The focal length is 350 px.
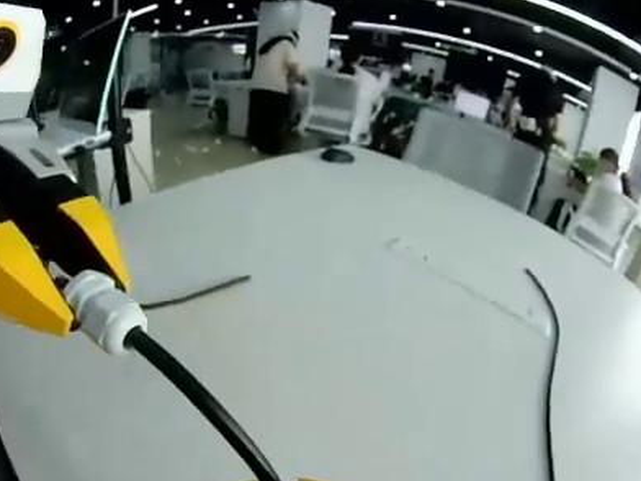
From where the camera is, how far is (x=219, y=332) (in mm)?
346

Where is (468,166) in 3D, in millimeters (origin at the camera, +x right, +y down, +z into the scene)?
(484, -260, 1049)

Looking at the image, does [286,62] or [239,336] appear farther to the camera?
[286,62]

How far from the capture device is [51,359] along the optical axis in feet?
0.87

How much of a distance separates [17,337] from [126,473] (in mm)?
238

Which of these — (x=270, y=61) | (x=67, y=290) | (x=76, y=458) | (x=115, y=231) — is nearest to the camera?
(x=67, y=290)

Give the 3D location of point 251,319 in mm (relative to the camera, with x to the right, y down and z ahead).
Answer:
(-77, 88, 372)

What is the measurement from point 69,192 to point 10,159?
3.9 centimetres

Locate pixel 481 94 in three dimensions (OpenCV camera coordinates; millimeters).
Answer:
(1645, -1545, 3026)

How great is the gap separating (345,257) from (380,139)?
2533mm

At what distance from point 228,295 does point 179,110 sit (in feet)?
16.35

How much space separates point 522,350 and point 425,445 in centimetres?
22.8

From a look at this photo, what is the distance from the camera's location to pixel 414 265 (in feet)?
1.75

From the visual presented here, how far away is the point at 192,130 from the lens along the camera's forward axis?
4297 millimetres

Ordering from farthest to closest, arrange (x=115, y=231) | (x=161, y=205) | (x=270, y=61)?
(x=270, y=61) → (x=161, y=205) → (x=115, y=231)

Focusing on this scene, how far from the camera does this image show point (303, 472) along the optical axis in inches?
8.82

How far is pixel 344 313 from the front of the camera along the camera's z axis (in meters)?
0.41

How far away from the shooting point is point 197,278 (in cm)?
42.3

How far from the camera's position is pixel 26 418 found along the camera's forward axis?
200 mm

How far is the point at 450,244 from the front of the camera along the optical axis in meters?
0.63

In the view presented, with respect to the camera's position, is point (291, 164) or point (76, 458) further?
point (291, 164)

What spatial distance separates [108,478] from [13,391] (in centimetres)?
15.5

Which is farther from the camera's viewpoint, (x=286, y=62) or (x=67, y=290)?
(x=286, y=62)
